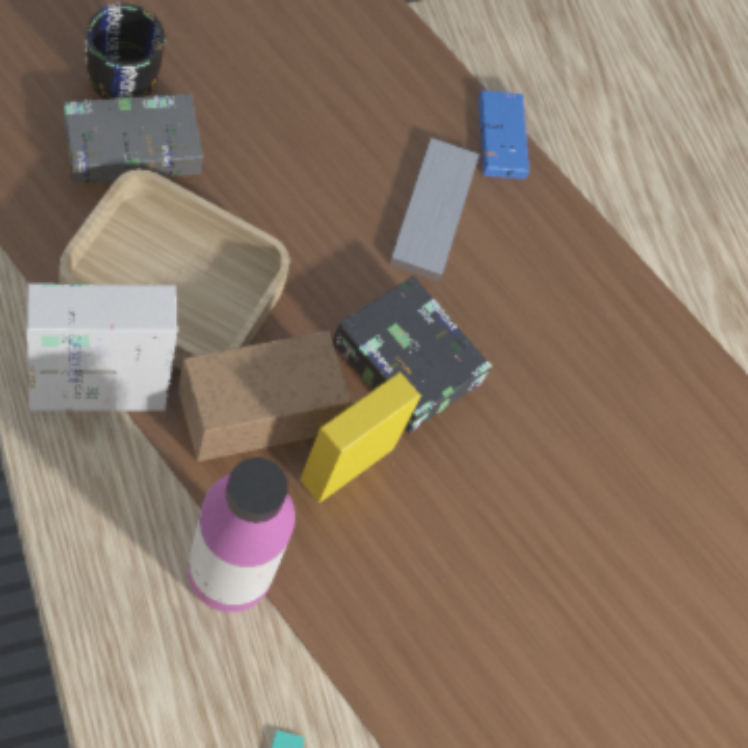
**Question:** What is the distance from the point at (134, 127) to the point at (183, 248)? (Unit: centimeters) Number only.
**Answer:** 9

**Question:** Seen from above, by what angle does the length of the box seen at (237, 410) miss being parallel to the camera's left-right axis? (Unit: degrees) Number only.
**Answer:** 17

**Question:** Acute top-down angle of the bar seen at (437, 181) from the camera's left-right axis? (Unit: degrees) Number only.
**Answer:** 74

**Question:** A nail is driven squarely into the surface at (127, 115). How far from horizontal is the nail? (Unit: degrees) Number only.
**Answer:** 90

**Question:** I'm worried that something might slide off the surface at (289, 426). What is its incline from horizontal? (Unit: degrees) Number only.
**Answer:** 90

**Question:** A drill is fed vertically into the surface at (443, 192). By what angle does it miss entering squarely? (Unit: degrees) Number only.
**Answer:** 0

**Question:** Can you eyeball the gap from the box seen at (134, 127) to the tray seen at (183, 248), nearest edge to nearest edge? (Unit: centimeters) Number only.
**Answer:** 1

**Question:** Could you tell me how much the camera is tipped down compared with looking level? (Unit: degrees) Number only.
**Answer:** 62

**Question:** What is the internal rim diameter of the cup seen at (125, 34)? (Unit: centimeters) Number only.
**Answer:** 4

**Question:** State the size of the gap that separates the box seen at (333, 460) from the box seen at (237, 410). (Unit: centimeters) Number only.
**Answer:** 1

